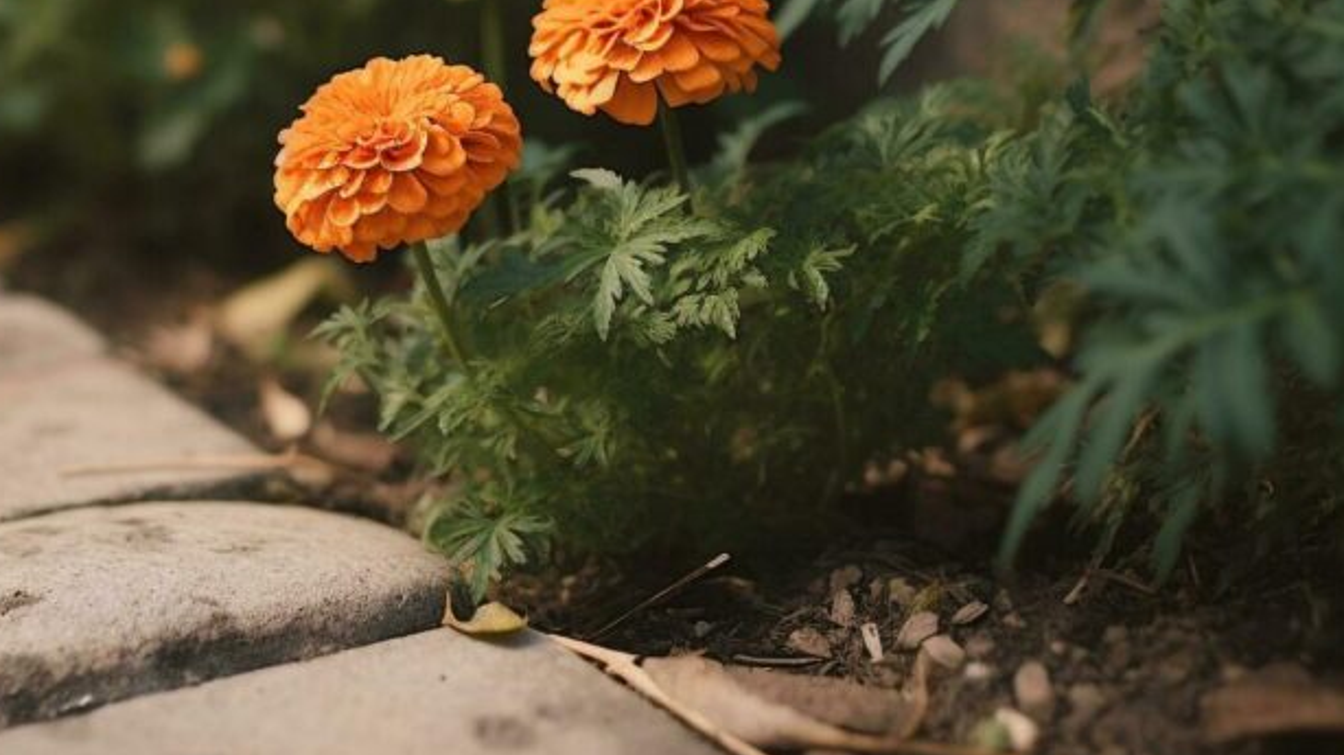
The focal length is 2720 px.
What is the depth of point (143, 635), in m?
0.59
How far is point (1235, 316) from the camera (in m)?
0.49
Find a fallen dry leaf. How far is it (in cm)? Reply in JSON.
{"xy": [817, 734], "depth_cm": 56.9}
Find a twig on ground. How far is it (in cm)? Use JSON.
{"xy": [673, 705], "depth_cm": 58.1}
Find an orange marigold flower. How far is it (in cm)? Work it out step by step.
Pixel: (392, 156)
Edges: (279, 206), (508, 106)
Span in the image = √((508 - 279)² + (206 - 106)²) = 250 px
True span ≈ 5.5 cm
Distance = focal length × true span / span in the image = 2720 × 5.5 / 250 = 59.8 cm
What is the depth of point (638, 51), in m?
0.60
